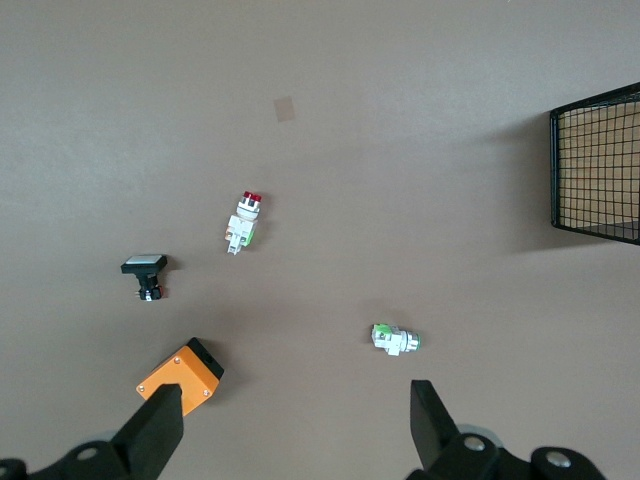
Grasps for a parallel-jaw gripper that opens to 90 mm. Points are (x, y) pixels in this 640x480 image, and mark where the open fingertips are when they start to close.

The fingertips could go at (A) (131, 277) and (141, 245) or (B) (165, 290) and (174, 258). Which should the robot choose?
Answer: A

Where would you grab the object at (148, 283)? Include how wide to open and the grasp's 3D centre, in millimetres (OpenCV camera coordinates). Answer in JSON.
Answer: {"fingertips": [[145, 303], [155, 247]], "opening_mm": 84, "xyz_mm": [-242, 44, 540]}

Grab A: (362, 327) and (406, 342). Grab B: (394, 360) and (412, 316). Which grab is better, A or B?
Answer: B

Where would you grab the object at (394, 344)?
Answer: [[379, 353], [396, 316]]

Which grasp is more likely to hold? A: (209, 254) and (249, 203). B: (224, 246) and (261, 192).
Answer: B

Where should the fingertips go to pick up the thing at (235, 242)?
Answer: [[227, 215], [262, 228]]

